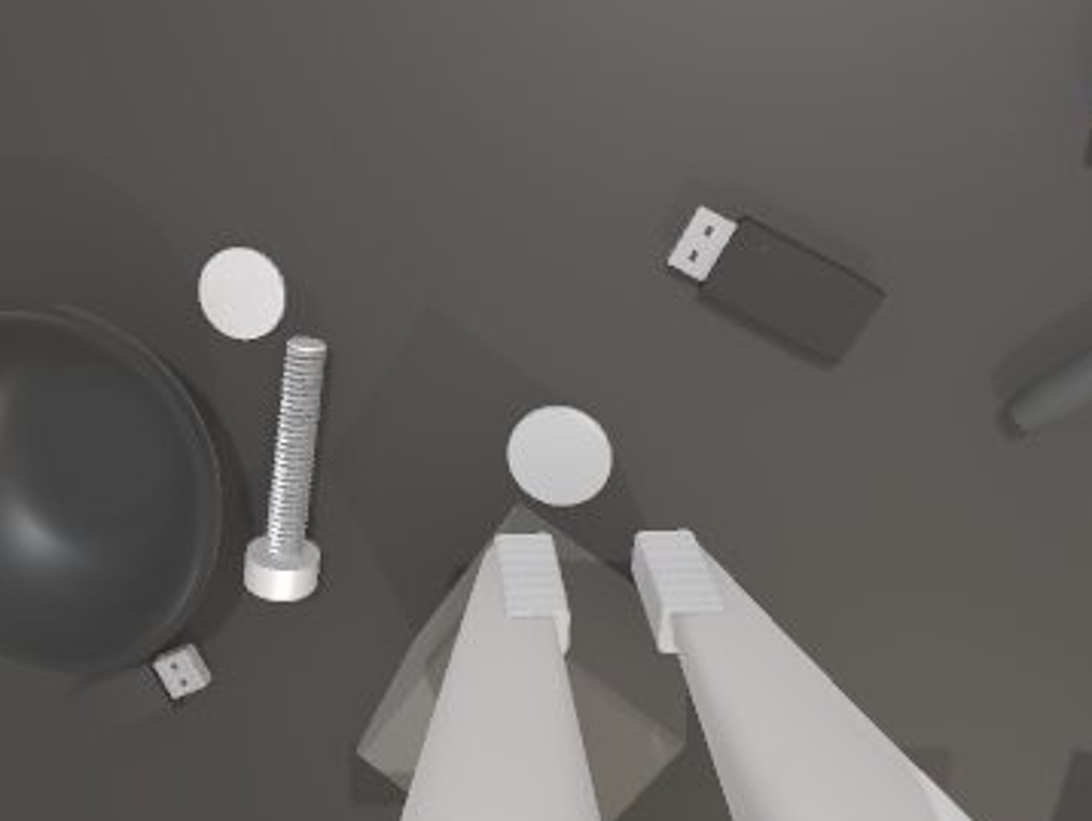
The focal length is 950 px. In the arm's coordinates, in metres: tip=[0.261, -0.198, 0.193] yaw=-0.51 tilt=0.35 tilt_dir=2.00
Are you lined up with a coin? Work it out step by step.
Coin: pixel (559, 456)
Where the gripper would land: (636, 359)
Error right in the image ~ -0.017 m
Error up in the image ~ -0.025 m
Image right, in the arm's axes = (cos(yaw), sin(yaw)) = (cos(-0.51), sin(-0.51)) = (0.873, -0.488)
Image up, in the arm's axes = (-sin(yaw), cos(yaw)) = (0.488, 0.873)
Move = error right * image right + error up * image up = -0.017 * (0.873, -0.488) + (-0.025) * (0.488, 0.873) = (-0.027, -0.014) m
Goal = tip + move = (0.261, -0.198) + (-0.027, -0.014) = (0.234, -0.212) m
Distance to move = sqrt((-0.027)**2 + (-0.014)**2) = 0.030 m
Lined up (within 0.02 m)? 0.030 >= 0.02, so no
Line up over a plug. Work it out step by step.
Plug: pixel (776, 282)
Where the gripper would land: (636, 359)
Error right in the image ~ 0.030 m
Error up in the image ~ 0.020 m
Image right, in the arm's axes = (cos(yaw), sin(yaw)) = (cos(-0.51), sin(-0.51)) = (0.873, -0.488)
Image up, in the arm's axes = (-sin(yaw), cos(yaw)) = (0.488, 0.873)
Move = error right * image right + error up * image up = 0.030 * (0.873, -0.488) + 0.020 * (0.488, 0.873) = (0.036, 0.003) m
Goal = tip + move = (0.261, -0.198) + (0.036, 0.003) = (0.297, -0.195) m
Distance to move = sqrt(0.036**2 + 0.003**2) = 0.036 m
Lined up already (within 0.02 m)? 0.036 >= 0.02, so no
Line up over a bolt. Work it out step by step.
Bolt: pixel (285, 544)
Where the gripper would land: (636, 359)
Error right in the image ~ -0.085 m
Error up in the image ~ -0.050 m
Image right, in the arm's axes = (cos(yaw), sin(yaw)) = (cos(-0.51), sin(-0.51)) = (0.873, -0.488)
Image up, in the arm's axes = (-sin(yaw), cos(yaw)) = (0.488, 0.873)
Move = error right * image right + error up * image up = -0.085 * (0.873, -0.488) + (-0.050) * (0.488, 0.873) = (-0.099, -0.002) m
Goal = tip + move = (0.261, -0.198) + (-0.099, -0.002) = (0.162, -0.200) m
Distance to move = sqrt((-0.099)**2 + (-0.002)**2) = 0.099 m
Lined up already (within 0.02 m)? 0.099 >= 0.02, so no
